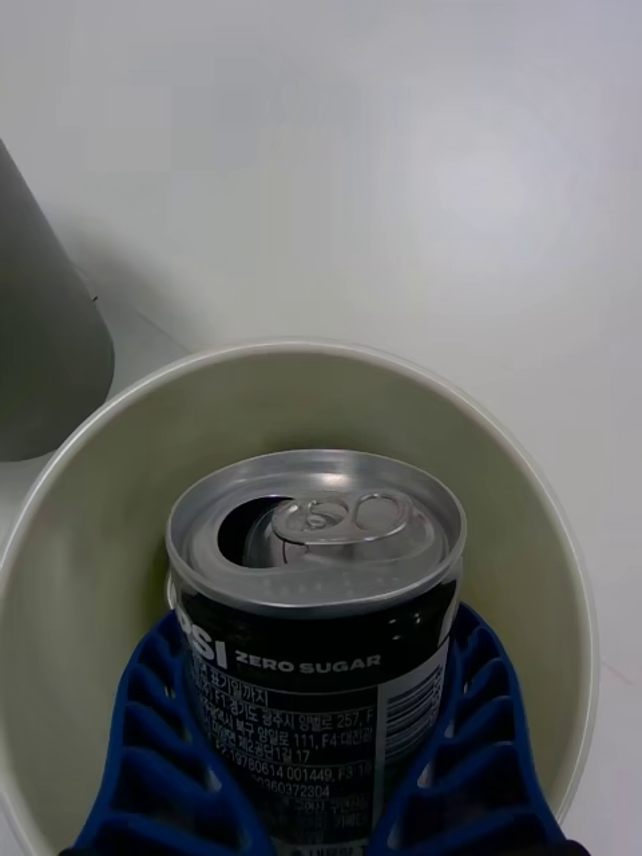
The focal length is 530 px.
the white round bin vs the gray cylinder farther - The gray cylinder
